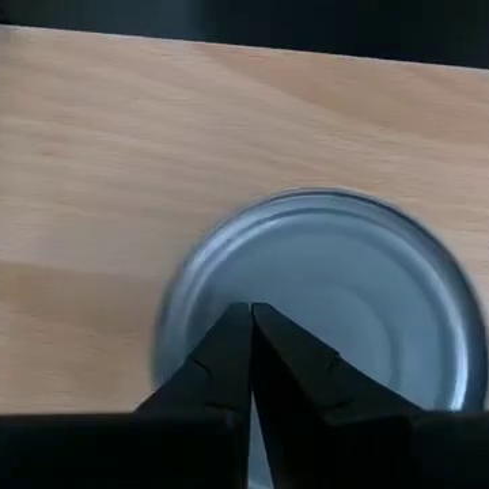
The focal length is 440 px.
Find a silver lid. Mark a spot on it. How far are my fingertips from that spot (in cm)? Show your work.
Where the fingertips would meet: pixel (254, 322), depth ≈ 10.9 cm
Silver lid: pixel (321, 299), depth ≈ 13.7 cm
Forward = object depth - fingertip depth = 13.7 - 10.9 = 2.8 cm
Right of the fingertips ≈ 2.4 cm
Down from the fingertips ≈ -0.2 cm
Straight-line distance = √(forward² + right² + down²) = √(2.8² + 2.4² + (-0.2)²) = 3.7 cm
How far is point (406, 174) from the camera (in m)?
0.14
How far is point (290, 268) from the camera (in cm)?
13.8
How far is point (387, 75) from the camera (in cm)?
14.9
